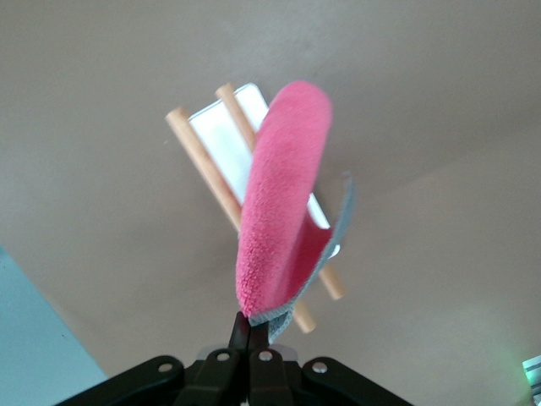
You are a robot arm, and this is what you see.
Straight-line distance, pixel (x=418, y=118) to the rack at (x=216, y=172): 9.7 in.
The rack at (x=216, y=172) is at a depth of 14.5 in.
The distance between the camera and pixel (x=420, y=163) comes out to 15.8 in.
Relative to the camera, pixel (x=192, y=216) sits at a depth of 16.2 in.
Going straight from pixel (x=253, y=244) to pixel (x=420, y=163) covers 12.4 in.
The segment joining pixel (x=304, y=353) and pixel (x=96, y=203) has a length of 13.8 in.
Relative to the camera, pixel (x=304, y=353) sits at a depth of 18.9 in.
